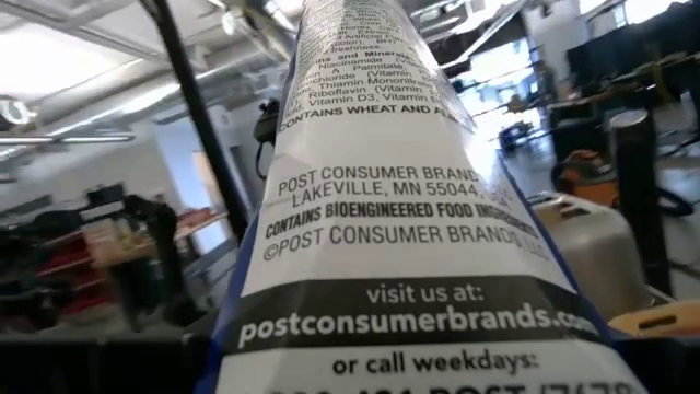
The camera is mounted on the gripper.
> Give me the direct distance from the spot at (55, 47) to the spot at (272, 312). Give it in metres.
about 4.369 metres
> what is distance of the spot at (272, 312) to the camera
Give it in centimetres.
about 6.0 centimetres
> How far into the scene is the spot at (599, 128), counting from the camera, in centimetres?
about 412.4 centimetres
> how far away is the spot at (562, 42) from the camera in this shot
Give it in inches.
about 181.8 inches
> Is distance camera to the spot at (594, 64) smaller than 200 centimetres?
no
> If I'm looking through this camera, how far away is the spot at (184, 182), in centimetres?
about 486.4 centimetres
